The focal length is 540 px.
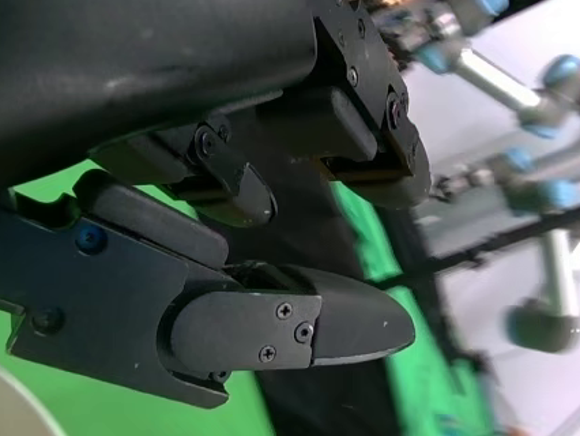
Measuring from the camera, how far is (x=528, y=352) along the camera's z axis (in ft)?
5.756

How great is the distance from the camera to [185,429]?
425 mm

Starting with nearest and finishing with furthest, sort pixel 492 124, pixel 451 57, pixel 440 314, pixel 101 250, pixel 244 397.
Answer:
pixel 101 250 < pixel 244 397 < pixel 440 314 < pixel 451 57 < pixel 492 124

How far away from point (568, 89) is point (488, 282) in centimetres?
68.7

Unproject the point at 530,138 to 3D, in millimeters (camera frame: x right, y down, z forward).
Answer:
(710, -236, 1529)

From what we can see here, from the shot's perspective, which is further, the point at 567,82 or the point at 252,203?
the point at 567,82

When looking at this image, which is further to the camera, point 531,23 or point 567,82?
point 531,23

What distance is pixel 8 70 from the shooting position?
0.055 metres

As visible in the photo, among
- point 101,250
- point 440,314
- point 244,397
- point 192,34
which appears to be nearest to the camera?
point 192,34

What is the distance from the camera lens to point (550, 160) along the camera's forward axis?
4.670ft

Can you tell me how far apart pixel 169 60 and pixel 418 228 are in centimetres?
119.3

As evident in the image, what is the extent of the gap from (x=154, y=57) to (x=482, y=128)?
1.717 metres

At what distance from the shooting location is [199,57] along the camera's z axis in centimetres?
7.0

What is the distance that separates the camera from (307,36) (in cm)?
8.6

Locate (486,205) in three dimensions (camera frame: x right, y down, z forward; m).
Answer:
(0.561, -0.037, 1.486)

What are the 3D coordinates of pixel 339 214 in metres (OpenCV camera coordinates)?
(0.076, -0.005, 0.809)

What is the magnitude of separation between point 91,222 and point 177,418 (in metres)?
0.373

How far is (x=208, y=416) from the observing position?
459 millimetres

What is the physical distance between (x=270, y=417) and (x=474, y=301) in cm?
140.9

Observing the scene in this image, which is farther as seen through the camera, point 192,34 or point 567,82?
point 567,82

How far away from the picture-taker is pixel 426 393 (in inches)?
33.93

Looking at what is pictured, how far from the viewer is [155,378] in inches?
3.83

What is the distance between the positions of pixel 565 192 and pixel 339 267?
723 millimetres
